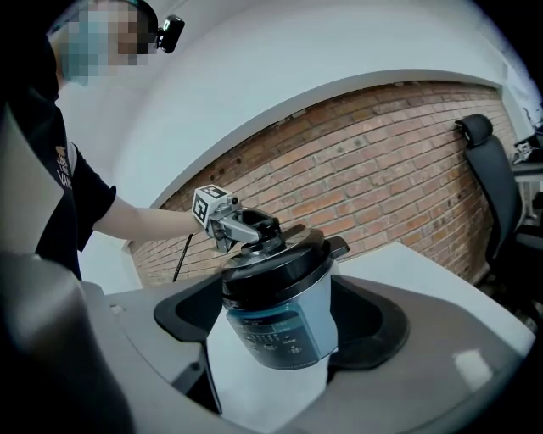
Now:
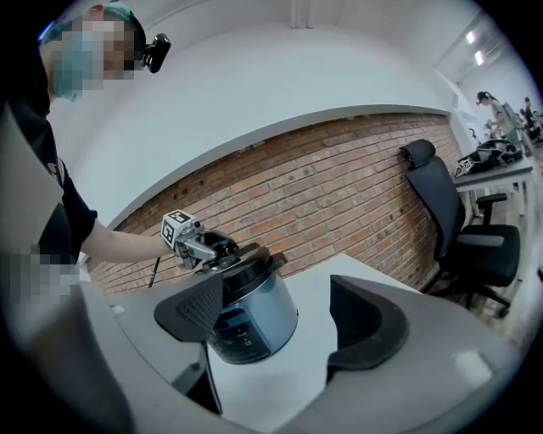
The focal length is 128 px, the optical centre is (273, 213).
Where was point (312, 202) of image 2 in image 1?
[366, 178]
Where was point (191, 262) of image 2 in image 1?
[226, 244]
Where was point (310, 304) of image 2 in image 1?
hidden
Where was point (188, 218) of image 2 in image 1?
[224, 193]
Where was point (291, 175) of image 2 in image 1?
[340, 146]
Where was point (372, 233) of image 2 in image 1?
[429, 220]
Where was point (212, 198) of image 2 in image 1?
[251, 176]
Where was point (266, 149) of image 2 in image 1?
[309, 119]
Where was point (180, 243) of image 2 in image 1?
[214, 222]
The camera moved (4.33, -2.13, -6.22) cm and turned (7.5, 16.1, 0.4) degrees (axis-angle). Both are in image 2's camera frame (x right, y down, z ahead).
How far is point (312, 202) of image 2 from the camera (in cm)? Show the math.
In image 1: (366, 178)
Lens distortion: too large to triangulate
Depth by eye ≈ 61.1 cm
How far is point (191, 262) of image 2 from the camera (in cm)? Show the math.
In image 1: (226, 244)
Lens distortion: too large to triangulate
Depth by eye ≈ 30.5 cm
